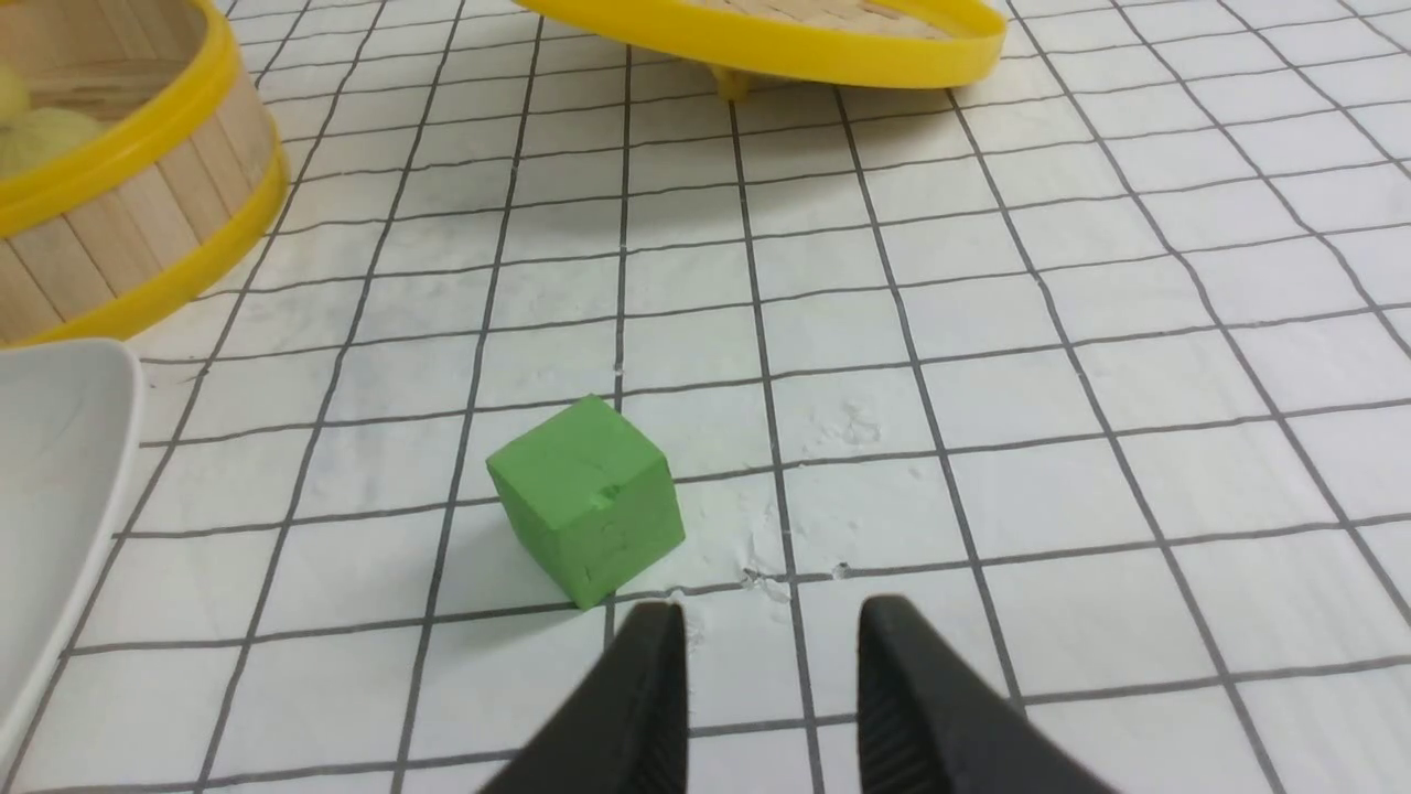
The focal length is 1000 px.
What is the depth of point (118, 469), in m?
0.276
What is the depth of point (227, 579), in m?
0.271
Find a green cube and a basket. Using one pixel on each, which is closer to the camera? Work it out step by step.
Green cube: pixel (585, 500), depth ~ 23.1 cm
Basket: pixel (120, 233), depth ~ 34.4 cm
Compare the depths: 23.1 < 34.4
Closer to the camera: green cube
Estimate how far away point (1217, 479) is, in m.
0.260
